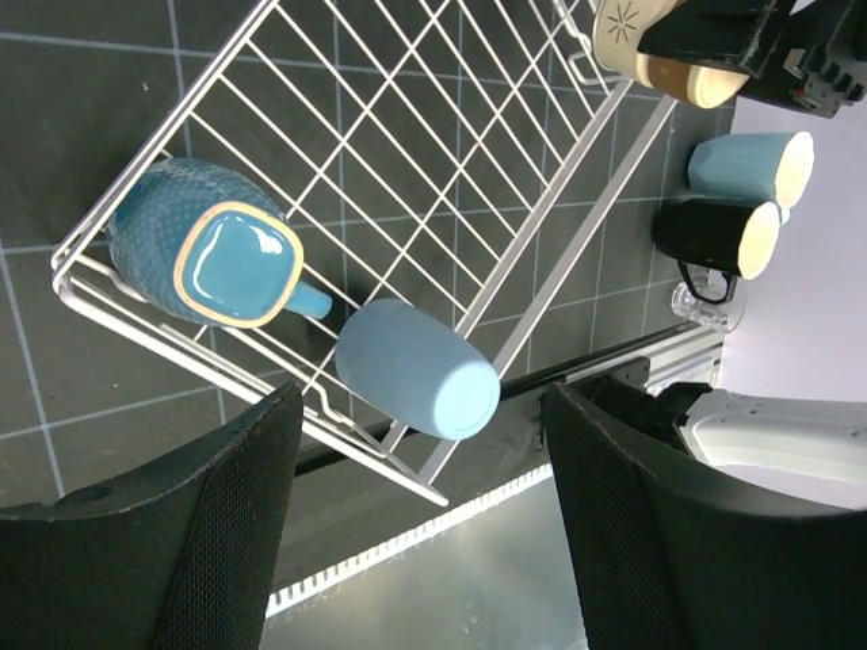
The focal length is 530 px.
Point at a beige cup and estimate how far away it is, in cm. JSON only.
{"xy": [621, 23], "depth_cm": 32.4}
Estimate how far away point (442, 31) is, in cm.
40.1
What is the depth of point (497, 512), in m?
0.606
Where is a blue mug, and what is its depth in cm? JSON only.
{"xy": [199, 243], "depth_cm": 20.7}
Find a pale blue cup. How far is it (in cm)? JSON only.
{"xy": [398, 358], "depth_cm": 32.6}
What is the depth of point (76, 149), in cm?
29.5
